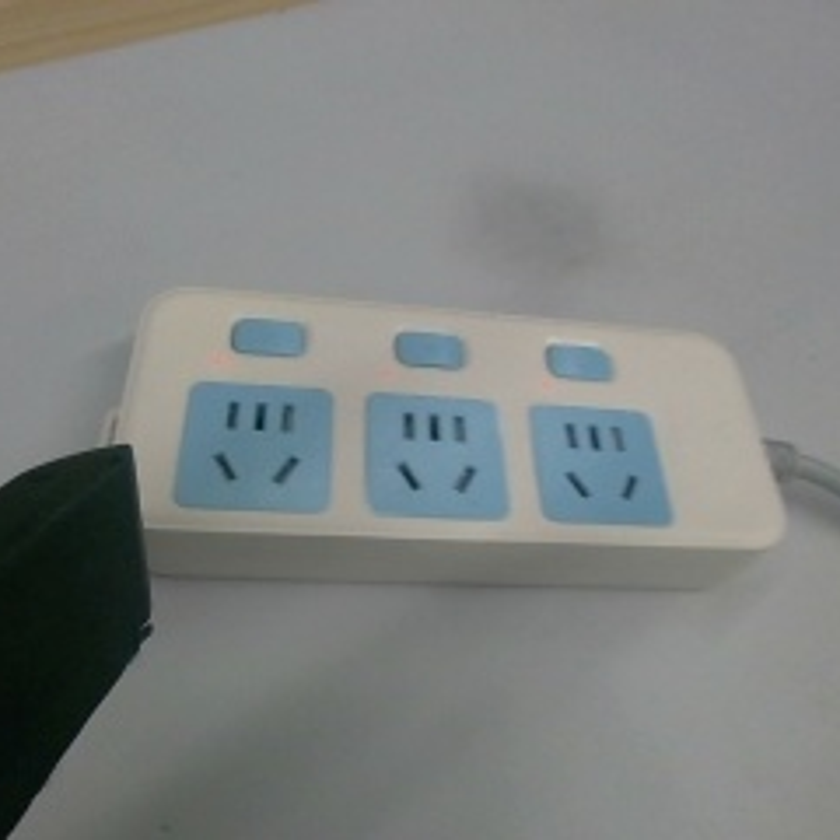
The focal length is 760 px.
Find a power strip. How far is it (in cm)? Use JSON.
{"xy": [376, 442], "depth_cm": 18.2}
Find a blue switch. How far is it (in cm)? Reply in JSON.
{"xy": [582, 362], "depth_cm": 20.9}
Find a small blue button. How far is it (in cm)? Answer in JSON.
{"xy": [267, 337], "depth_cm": 19.3}
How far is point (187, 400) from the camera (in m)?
0.180
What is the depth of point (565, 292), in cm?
26.6
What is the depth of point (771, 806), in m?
0.181
